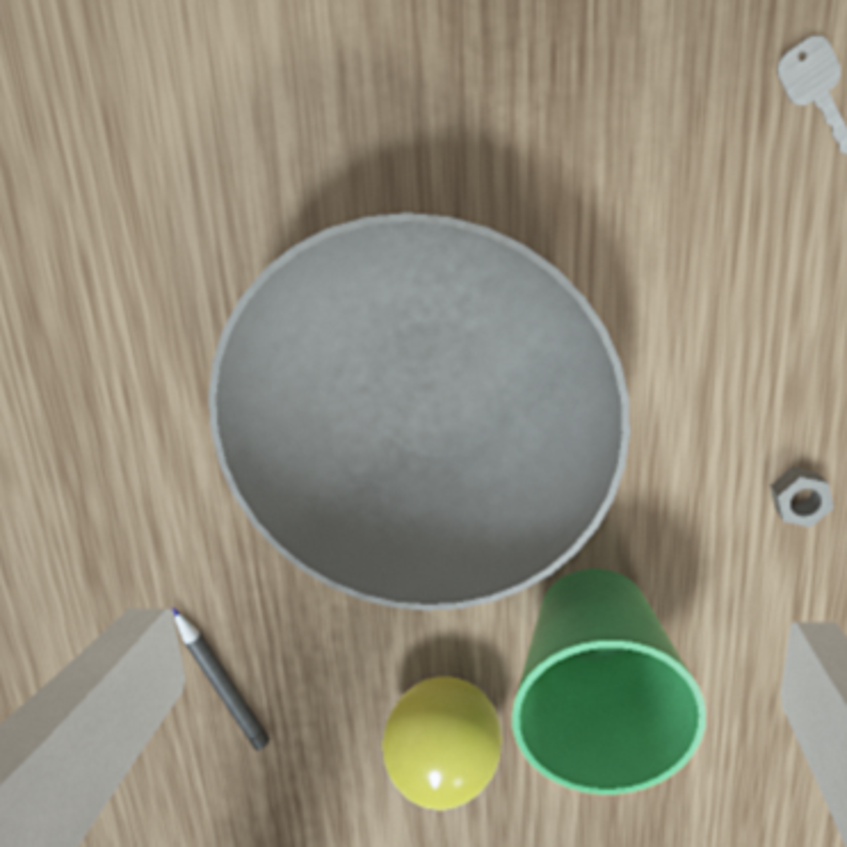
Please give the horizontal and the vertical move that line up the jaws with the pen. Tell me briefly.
Move the gripper 174 millimetres left and 204 millimetres down.

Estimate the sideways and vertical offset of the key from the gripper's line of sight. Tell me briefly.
129 millimetres right and 120 millimetres up, roughly.

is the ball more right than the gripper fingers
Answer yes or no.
no

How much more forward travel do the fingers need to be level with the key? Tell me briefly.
Estimated 231 millimetres.

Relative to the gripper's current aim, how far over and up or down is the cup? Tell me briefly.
Translate 51 millimetres right and 190 millimetres down.

